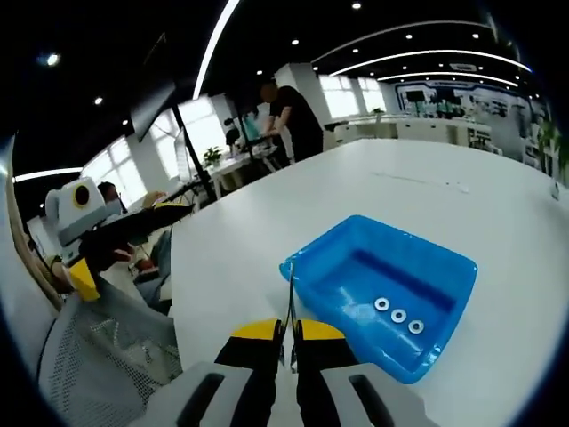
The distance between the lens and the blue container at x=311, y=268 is 21.1 centimetres.
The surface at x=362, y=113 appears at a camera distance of 484.2 centimetres.
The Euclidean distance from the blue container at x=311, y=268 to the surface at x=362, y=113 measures 641.3 centimetres.
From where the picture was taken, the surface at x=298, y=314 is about 19.3 centimetres away.
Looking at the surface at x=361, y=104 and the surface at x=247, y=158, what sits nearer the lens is the surface at x=247, y=158.
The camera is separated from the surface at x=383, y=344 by 12.8 centimetres.
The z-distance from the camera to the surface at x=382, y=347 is 12.6 centimetres.
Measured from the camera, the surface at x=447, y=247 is 18.7 centimetres away.
